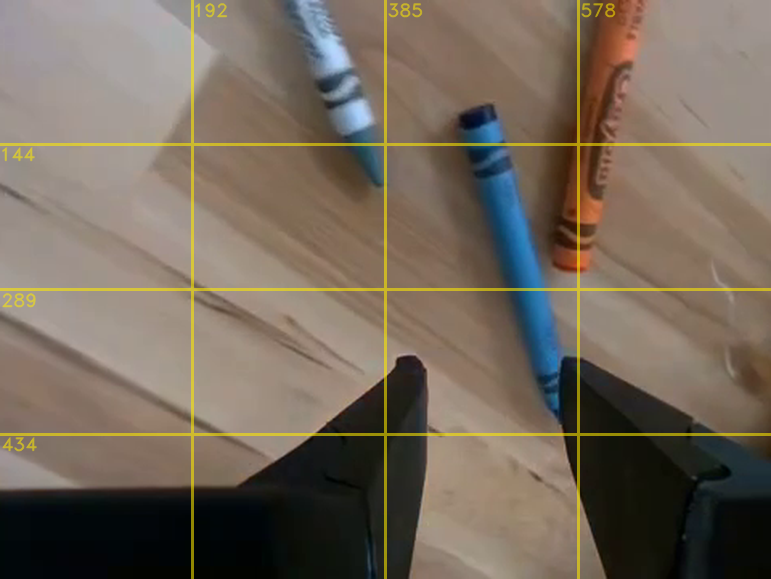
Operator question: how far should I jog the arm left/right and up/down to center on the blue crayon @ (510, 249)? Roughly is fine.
3 millimeters right and 21 millimeters up

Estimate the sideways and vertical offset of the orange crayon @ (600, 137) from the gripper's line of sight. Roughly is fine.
21 millimeters right and 47 millimeters up

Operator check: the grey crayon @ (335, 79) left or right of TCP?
left

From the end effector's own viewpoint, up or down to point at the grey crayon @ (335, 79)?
up

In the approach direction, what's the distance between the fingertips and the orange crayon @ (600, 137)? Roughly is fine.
20 millimeters

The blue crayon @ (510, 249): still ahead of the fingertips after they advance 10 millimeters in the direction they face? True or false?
true

